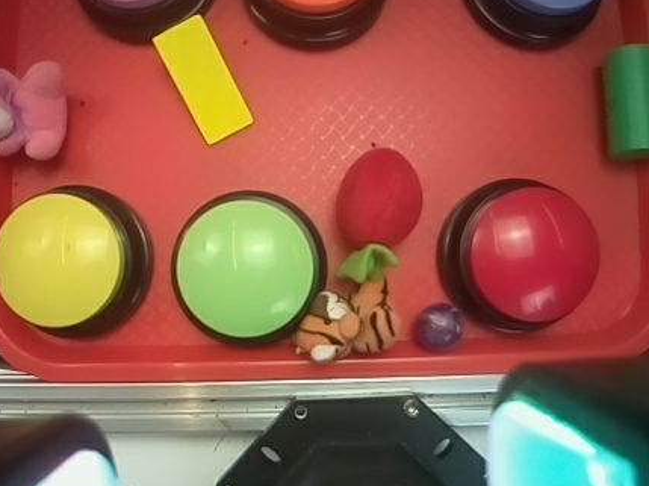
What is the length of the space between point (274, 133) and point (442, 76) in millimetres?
108

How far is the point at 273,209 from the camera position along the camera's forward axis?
10.29 inches

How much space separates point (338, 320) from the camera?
257 mm

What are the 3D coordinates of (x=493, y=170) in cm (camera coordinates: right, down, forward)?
(10.1, -4.4, 30.2)

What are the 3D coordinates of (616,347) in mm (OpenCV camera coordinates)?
(167, 59, 281)

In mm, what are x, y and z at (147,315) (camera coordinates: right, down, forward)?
(-103, 42, 285)

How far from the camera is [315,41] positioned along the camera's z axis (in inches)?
11.70

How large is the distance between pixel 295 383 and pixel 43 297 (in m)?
0.143

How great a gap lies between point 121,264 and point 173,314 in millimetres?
45

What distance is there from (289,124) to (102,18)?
0.128 metres

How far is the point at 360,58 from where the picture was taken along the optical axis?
305 millimetres

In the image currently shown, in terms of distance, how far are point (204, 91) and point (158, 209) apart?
2.92 inches

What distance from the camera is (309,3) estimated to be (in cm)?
27.8

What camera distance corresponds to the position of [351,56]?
305 millimetres

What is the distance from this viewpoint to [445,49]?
30.8cm

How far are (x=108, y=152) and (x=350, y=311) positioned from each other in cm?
17.0

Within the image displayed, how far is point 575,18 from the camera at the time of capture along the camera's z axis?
295 millimetres

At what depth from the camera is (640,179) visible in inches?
12.01
